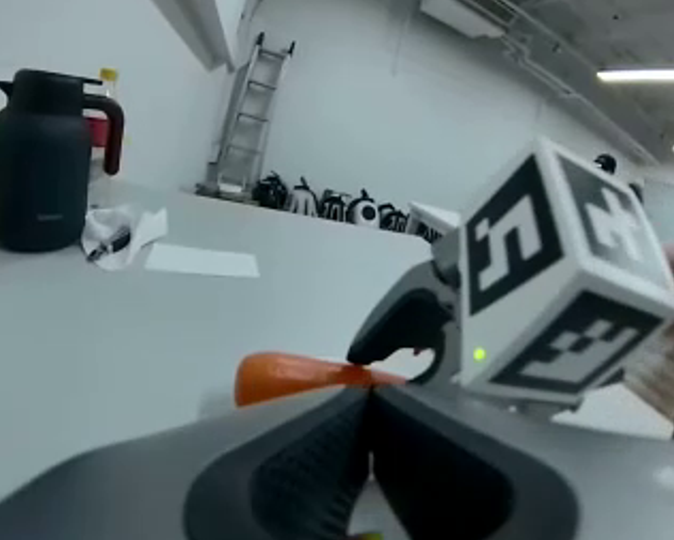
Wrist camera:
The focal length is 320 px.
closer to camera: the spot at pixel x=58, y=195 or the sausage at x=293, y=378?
sausage at x=293, y=378
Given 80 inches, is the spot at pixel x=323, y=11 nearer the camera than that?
no
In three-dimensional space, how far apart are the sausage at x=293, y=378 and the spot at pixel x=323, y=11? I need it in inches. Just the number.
153.1
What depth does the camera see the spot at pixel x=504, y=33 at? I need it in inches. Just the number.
110.1
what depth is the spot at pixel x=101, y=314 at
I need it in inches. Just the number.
11.0
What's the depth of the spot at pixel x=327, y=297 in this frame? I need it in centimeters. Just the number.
44.6
